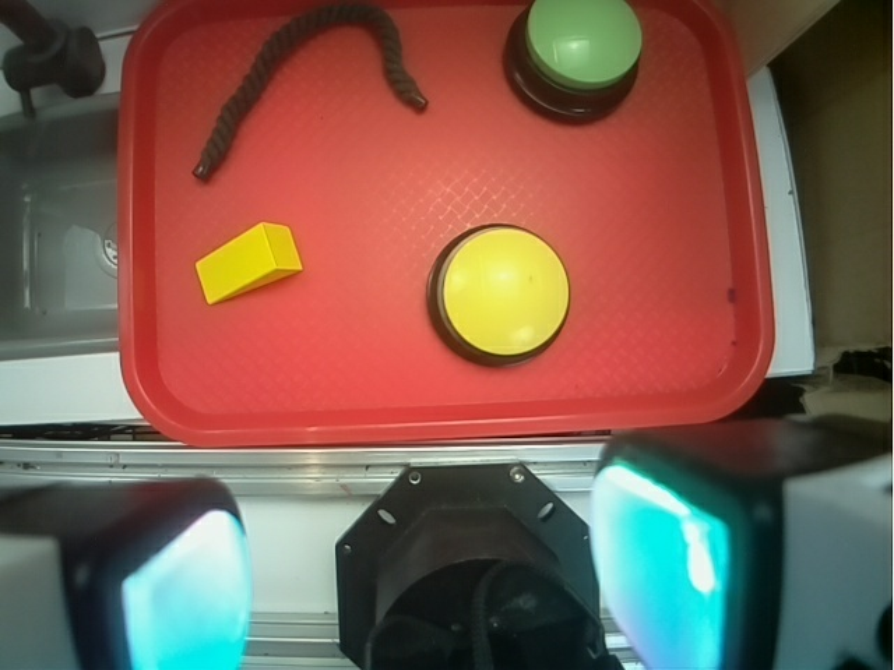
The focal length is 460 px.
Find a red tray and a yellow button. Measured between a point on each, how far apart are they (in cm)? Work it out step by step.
Red tray: pixel (418, 376), depth ≈ 30.3 cm
Yellow button: pixel (500, 293), depth ≈ 27.3 cm
Offset across the image ≈ 7.1 cm
Depth offset = 30.3 − 27.3 = 3.0 cm
Distance = √(offset across the image² + depth offset²) = √(7.1² + 3.0²) = 7.7 cm
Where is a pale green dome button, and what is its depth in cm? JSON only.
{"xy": [577, 43], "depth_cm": 28.0}
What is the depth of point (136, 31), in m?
0.300
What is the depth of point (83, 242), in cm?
31.6
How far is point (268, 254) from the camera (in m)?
0.282
